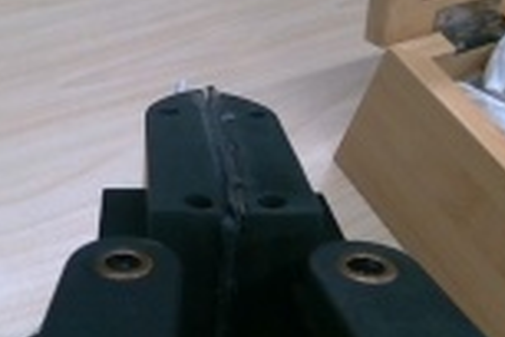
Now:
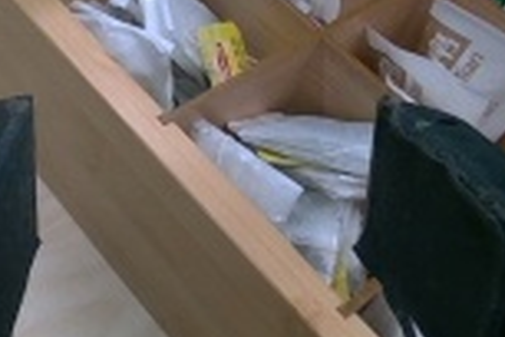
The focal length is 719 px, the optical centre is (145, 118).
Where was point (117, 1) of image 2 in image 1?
[493, 86]
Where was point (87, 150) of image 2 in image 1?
[459, 203]
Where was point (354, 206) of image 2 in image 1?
out of view
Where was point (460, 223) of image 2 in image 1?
on the gripper
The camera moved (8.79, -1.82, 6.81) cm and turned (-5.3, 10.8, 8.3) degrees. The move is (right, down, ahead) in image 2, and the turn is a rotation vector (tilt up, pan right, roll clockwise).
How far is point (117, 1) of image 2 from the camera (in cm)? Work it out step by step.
In image 1: (493, 86)
Lens distortion: small
With the camera's turn undone = (493, 86) rotated by (5.3, -10.8, -8.3) degrees = (329, -14)
Parallax in x = 329 - 117 = 212 px
Pixels from centre = 329 - 145 = 184 px
Depth = (focal length × move right - pixels from centre × move ahead) / parallax = (719 × 8.79 - 184 × 6.81) / 212 = (6320.01 - 1253.04) / 212 = 5066.97 / 212 = 23.9 cm
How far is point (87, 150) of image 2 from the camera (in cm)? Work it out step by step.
In image 1: (459, 203)
Lens distortion: small
With the camera's turn undone = (459, 203) rotated by (5.3, -10.8, -8.3) degrees = (311, 99)
Parallax in x = 311 - 87 = 224 px
Pixels from centre = 311 - 145 = 166 px
Depth = (focal length × move right - pixels from centre × move ahead) / parallax = (719 × 8.79 - 166 × 6.81) / 224 = (6320.01 - 1130.46) / 224 = 5189.55 / 224 = 23.2 cm
